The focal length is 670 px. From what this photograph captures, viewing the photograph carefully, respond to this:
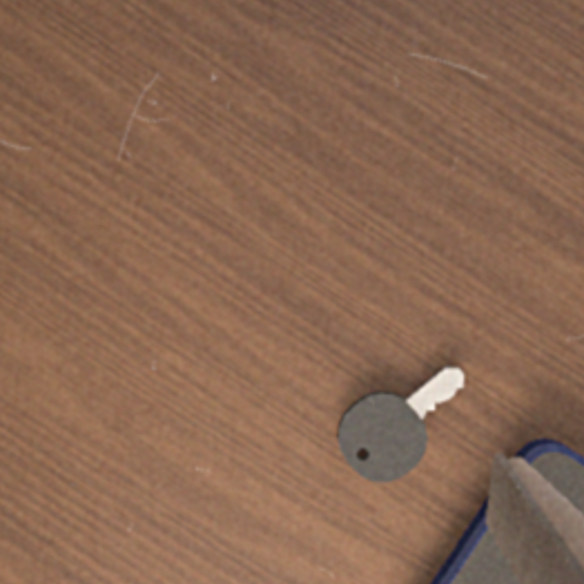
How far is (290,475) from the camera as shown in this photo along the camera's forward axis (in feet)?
0.720

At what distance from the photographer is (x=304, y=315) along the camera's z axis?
213 millimetres

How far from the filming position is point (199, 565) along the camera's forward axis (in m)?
0.222

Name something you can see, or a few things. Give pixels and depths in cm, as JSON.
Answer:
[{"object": "key", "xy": [393, 426], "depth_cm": 21.5}]

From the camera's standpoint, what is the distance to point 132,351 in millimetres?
213

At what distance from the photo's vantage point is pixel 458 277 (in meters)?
0.214

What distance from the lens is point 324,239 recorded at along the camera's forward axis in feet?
0.692
